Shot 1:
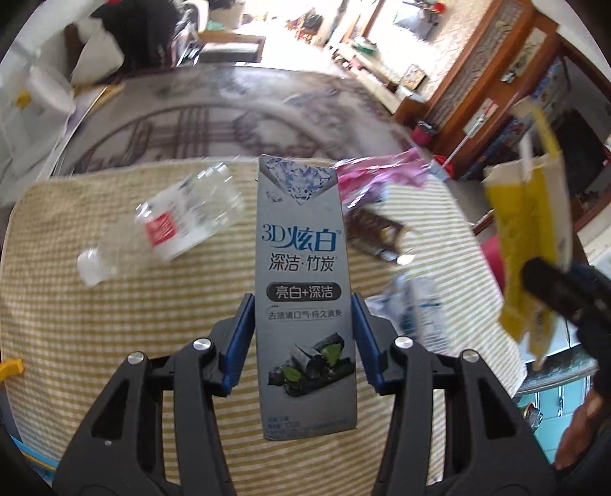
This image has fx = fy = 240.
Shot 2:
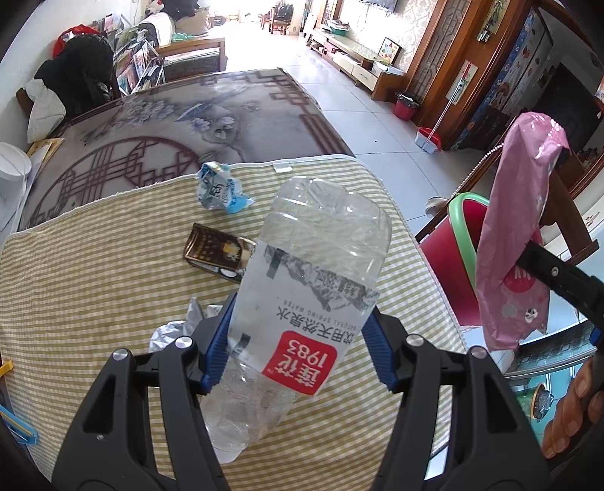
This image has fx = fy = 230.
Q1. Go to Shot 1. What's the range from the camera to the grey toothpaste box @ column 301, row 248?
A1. Roughly 113mm from the viewpoint.

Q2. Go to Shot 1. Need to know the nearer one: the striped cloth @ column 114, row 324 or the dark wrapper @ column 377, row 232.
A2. Pretty sure it's the striped cloth.

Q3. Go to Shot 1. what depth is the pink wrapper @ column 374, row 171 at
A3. Looks like 242mm.

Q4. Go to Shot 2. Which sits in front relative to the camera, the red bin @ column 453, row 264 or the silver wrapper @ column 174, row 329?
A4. The silver wrapper sits closer.

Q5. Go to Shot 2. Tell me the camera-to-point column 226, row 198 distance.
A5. Estimated at 252mm.

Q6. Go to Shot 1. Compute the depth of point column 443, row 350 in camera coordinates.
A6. Roughly 172mm.

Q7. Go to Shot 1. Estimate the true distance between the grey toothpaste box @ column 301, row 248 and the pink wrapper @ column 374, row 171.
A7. Approximately 170mm.

